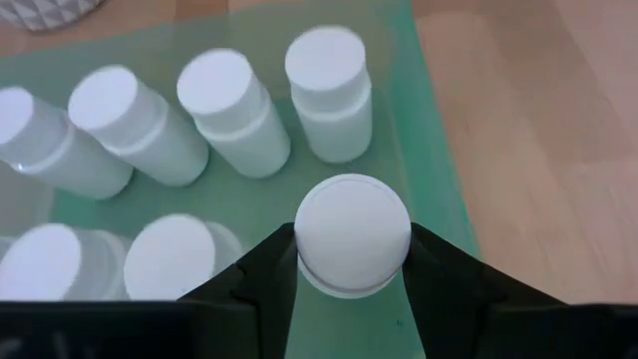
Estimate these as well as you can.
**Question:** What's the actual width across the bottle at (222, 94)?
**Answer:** The span of the bottle at (222, 94) from edge to edge is 37mm.

